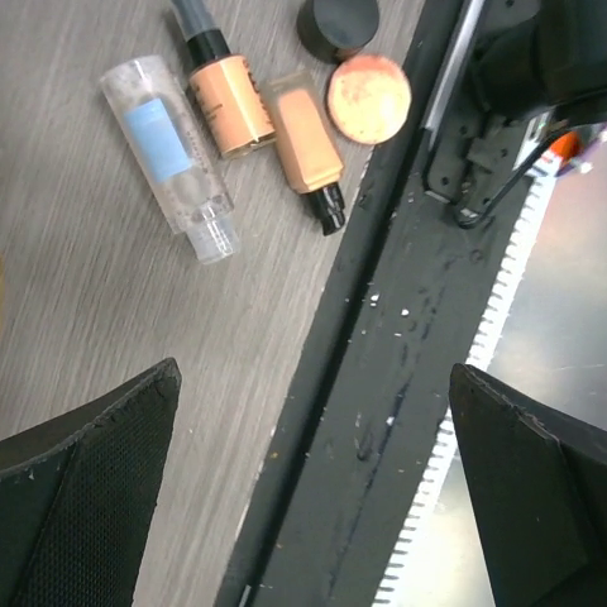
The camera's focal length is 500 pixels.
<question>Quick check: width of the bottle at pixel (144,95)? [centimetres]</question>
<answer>3.8</answer>
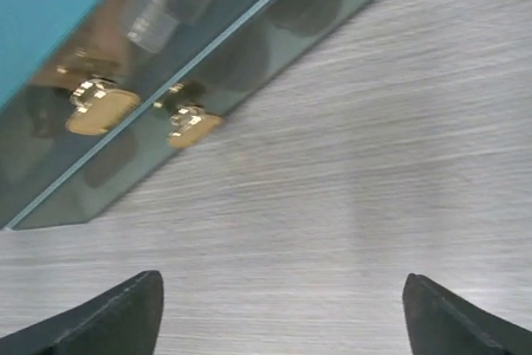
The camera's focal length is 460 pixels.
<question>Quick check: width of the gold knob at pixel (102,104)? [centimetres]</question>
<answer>2.9</answer>
